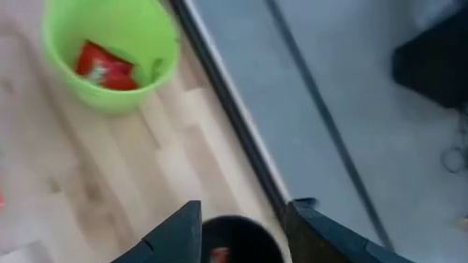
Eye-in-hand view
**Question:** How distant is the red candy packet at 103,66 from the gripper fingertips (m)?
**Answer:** Approximately 0.343 m

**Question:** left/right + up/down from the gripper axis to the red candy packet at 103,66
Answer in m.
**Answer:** Left 0.160 m, up 0.039 m

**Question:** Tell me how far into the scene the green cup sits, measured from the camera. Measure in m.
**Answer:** Approximately 0.416 m

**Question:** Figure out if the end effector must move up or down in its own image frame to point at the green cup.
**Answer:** Up

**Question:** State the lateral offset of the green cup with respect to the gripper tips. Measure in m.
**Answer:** Left 0.142 m

